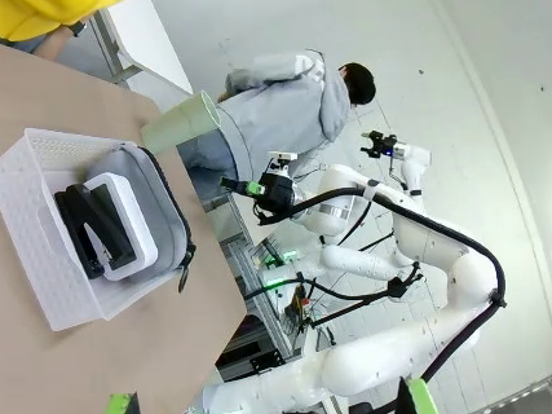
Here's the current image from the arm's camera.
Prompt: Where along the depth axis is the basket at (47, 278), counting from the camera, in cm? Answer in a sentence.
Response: The depth of the basket at (47, 278) is 44.0 cm.

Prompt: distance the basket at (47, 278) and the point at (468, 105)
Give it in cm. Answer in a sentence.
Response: Between the basket at (47, 278) and the point at (468, 105), the distance is 344.4 cm.

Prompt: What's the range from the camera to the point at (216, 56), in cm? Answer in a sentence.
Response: In this image, the depth of the point at (216, 56) is roughly 355.6 cm.

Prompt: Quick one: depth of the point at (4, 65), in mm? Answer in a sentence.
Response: The point at (4, 65) is at a depth of 554 mm.

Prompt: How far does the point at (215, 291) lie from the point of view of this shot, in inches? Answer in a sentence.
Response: From the viewpoint of this photo, the point at (215, 291) is 39.0 in away.

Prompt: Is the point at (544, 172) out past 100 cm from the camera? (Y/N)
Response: Y

